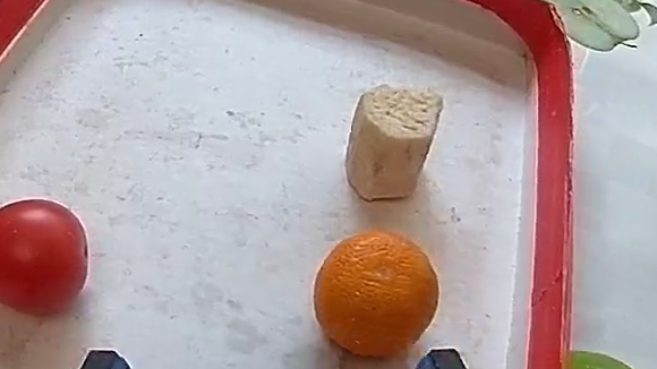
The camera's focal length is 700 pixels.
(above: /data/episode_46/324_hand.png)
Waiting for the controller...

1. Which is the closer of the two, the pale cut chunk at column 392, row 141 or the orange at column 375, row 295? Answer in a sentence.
The orange is in front.
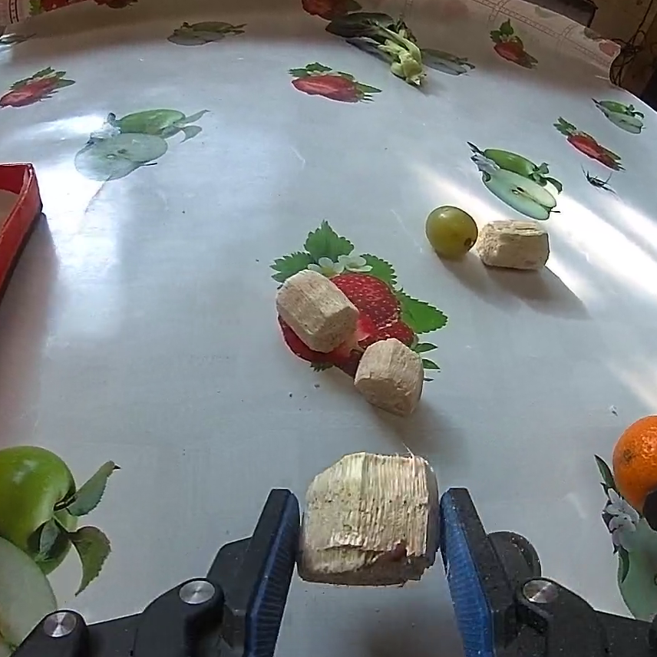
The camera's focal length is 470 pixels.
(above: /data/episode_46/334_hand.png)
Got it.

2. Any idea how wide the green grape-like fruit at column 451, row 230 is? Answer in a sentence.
I'd estimate 2.8 cm.
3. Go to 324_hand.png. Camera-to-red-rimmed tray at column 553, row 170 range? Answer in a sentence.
That's 22.9 cm.
